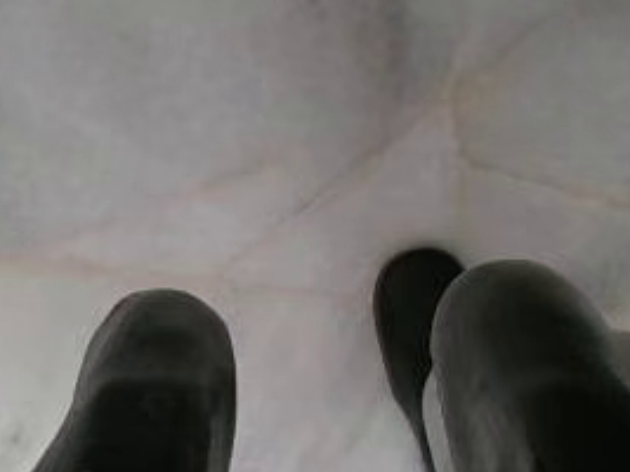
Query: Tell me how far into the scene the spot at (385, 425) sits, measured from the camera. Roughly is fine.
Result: Estimated at 25 inches.
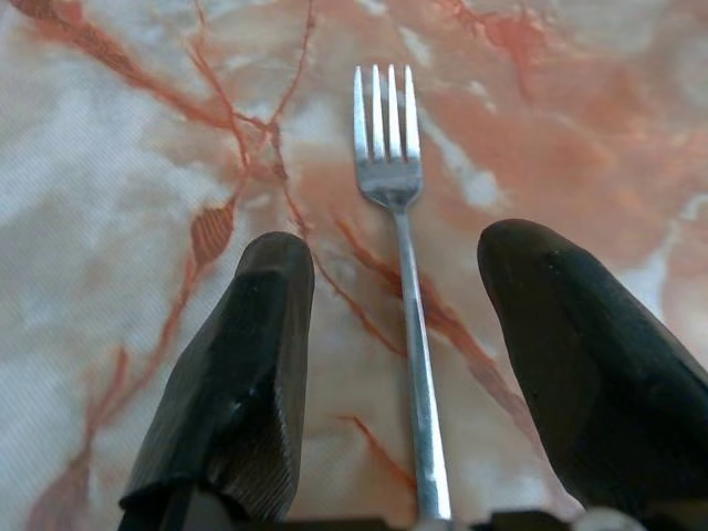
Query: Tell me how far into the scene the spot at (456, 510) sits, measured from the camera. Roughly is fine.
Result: Estimated at 5 inches.
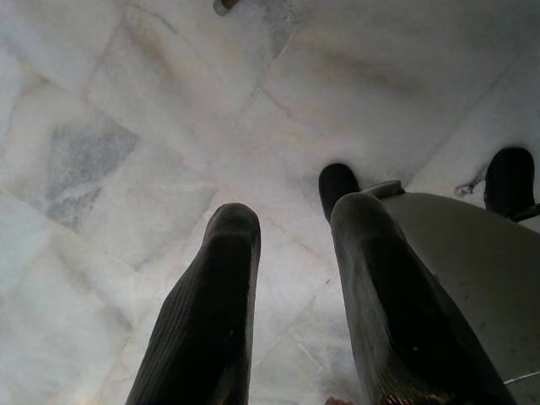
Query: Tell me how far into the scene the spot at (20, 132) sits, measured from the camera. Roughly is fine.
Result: Estimated at 27 inches.
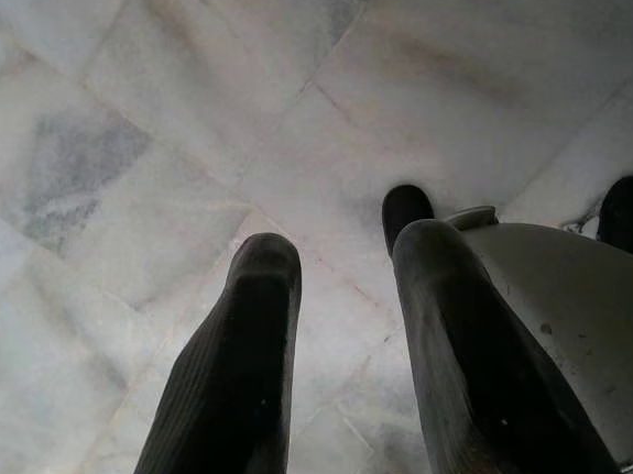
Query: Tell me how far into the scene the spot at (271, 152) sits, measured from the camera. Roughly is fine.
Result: Estimated at 25 inches.
